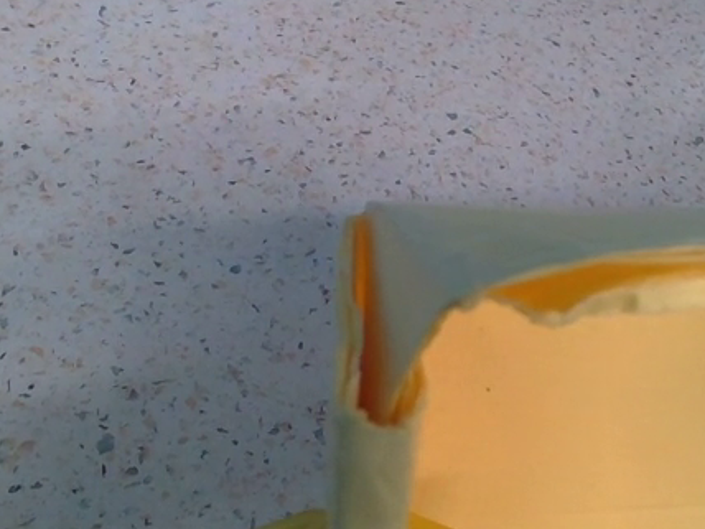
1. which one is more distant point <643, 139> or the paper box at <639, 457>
point <643, 139>
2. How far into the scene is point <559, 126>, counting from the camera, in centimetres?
26.1 cm
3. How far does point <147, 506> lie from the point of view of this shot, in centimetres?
15.1 cm
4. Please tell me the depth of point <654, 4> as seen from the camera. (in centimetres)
32.9 cm
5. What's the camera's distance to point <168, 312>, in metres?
0.181 m
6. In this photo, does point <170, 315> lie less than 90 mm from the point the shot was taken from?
no
